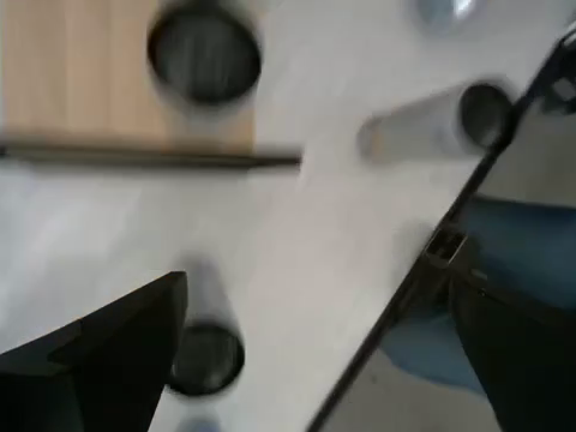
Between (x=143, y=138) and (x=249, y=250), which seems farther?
(x=249, y=250)

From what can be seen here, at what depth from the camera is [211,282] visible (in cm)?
39.3

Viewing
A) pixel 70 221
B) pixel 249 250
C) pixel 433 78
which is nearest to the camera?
pixel 70 221

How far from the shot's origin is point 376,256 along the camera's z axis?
0.445 m

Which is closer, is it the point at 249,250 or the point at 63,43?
the point at 63,43

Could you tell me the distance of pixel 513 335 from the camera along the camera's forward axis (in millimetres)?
81

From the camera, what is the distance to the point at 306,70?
404 mm

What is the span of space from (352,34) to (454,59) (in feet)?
0.428

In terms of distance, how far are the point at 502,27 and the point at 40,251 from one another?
55.8cm

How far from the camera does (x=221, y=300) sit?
39.7cm

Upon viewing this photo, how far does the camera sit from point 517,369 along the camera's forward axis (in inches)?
3.15

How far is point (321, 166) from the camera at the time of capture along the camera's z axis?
417 mm

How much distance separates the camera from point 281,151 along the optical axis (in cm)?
40.3

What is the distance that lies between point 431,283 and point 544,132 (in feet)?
3.637

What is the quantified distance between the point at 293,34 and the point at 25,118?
0.257m

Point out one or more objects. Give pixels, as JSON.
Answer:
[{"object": "loose upright can", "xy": [207, 358]}]

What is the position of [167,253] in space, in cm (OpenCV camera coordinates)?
(-11.9, 3.7, 37.8)

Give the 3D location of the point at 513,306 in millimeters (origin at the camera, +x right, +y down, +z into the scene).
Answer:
(48, 19, 83)
